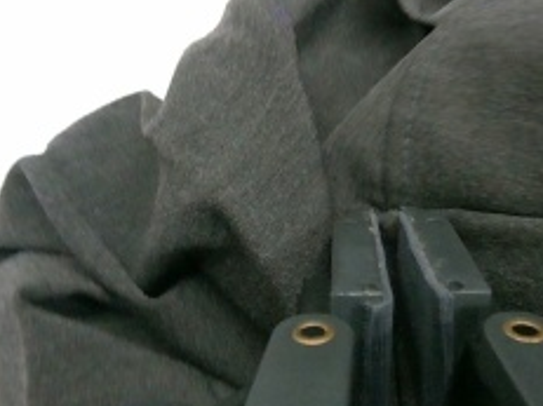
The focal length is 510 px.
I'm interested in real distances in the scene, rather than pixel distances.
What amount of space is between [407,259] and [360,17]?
0.112 metres

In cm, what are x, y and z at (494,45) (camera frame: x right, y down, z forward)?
(5.0, -3.6, 11.0)

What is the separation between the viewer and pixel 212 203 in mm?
108

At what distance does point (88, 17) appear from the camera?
0.698ft

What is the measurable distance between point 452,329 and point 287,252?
0.044 m

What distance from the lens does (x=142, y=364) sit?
0.348 feet

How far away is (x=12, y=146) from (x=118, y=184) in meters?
0.074

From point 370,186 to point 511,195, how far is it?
0.123 ft

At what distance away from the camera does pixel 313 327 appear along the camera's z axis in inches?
2.84

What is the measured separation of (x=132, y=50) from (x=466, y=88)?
0.143m

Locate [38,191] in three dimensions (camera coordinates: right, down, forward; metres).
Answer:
(-0.048, -0.002, 0.115)

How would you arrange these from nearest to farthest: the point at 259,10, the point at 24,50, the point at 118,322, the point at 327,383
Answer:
the point at 327,383 → the point at 118,322 → the point at 259,10 → the point at 24,50

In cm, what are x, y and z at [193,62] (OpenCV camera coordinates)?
(-1.9, -3.6, 13.5)

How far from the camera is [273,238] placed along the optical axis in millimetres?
108

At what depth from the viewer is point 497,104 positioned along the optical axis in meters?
0.103

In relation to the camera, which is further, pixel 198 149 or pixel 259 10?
pixel 259 10

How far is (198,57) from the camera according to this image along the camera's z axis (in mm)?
136

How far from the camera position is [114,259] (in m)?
0.113

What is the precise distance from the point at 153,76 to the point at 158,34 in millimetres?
23

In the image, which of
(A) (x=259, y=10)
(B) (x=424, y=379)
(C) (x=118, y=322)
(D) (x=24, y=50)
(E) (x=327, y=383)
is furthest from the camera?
(D) (x=24, y=50)

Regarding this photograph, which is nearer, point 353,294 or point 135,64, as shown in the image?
point 353,294

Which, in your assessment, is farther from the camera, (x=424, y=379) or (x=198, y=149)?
(x=198, y=149)

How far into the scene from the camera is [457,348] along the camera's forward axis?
2.84 inches
